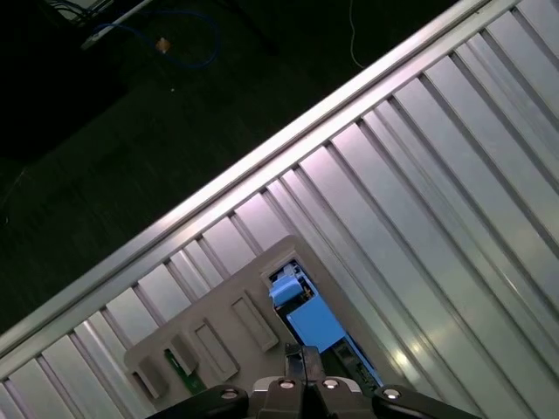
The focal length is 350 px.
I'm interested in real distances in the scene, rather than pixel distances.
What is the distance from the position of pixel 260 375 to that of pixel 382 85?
0.311 metres

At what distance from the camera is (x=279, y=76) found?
116.4 centimetres

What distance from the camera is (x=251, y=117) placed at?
45.53 inches

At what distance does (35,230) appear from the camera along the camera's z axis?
45.35 inches

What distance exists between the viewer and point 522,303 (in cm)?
33.8

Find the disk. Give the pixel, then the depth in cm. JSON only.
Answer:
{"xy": [313, 322], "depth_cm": 18.3}

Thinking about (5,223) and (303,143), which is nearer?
(303,143)

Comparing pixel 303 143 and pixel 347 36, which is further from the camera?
pixel 347 36

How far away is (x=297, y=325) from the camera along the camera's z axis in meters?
0.183

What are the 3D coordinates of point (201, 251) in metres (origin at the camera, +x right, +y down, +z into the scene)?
(-0.078, 0.038, 0.343)

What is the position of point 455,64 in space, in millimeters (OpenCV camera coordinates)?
(181, -154, 352)

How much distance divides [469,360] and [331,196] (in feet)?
0.691

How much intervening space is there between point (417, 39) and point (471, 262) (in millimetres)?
232

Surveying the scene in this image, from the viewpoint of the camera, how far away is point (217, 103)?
1165 mm

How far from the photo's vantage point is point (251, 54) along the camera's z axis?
3.849ft

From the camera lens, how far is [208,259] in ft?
1.123

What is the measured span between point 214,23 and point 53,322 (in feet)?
3.735

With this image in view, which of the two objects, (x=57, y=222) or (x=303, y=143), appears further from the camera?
(x=57, y=222)
